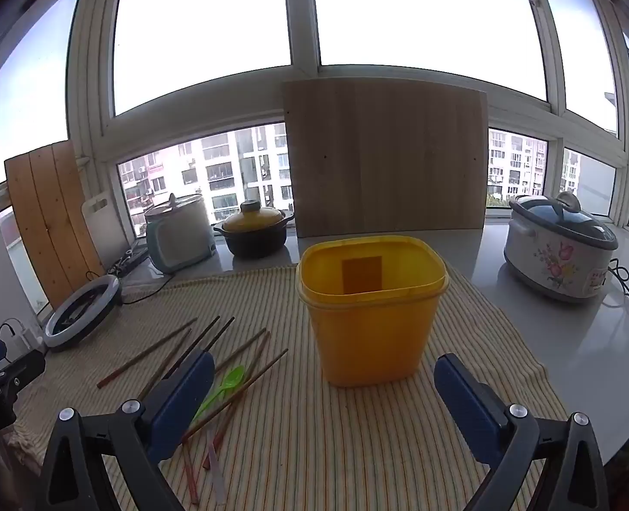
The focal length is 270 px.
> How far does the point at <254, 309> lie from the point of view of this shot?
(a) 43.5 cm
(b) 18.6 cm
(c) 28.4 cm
a
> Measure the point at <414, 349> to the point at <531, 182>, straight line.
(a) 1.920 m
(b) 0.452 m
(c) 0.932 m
c
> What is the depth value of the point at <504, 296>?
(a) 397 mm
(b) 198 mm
a
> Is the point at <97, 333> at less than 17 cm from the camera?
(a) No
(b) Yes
a
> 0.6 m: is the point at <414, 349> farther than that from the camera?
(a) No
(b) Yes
a
